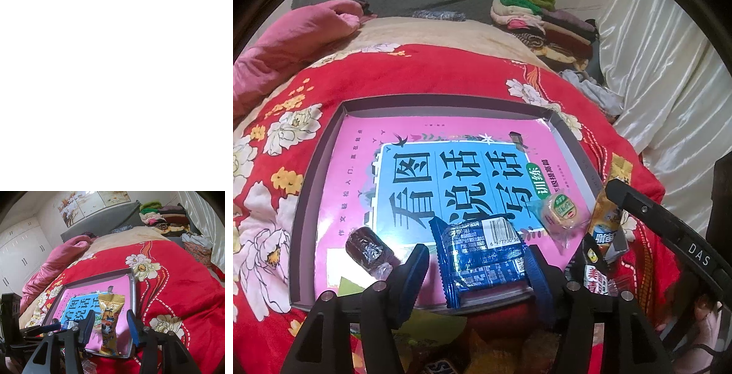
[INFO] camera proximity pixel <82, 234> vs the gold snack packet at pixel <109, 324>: The gold snack packet at pixel <109, 324>
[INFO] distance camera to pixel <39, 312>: 13.3 inches
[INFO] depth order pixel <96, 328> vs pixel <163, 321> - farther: Pixel <96, 328>
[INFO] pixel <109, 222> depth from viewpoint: 57.9 inches
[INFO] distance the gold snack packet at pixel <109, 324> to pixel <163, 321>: 4.5 inches
